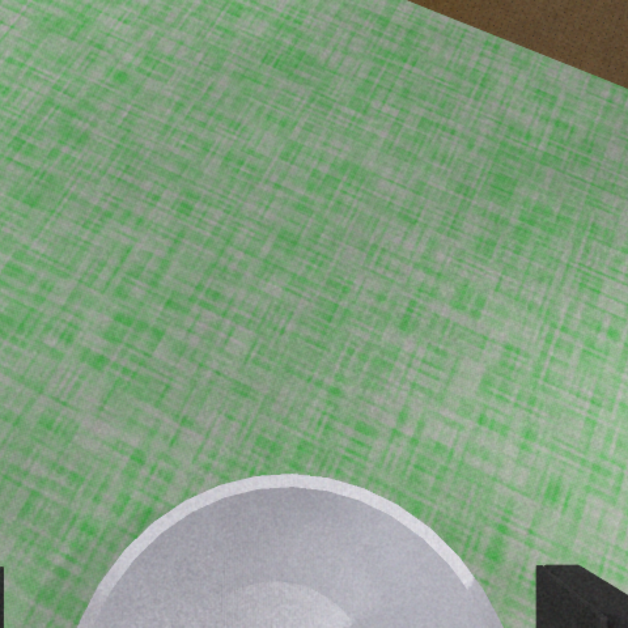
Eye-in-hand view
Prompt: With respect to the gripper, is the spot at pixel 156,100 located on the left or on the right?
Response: left

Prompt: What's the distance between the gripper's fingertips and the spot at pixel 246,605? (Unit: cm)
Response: 5.0 cm

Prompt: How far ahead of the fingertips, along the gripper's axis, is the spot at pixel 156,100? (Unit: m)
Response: 0.113 m

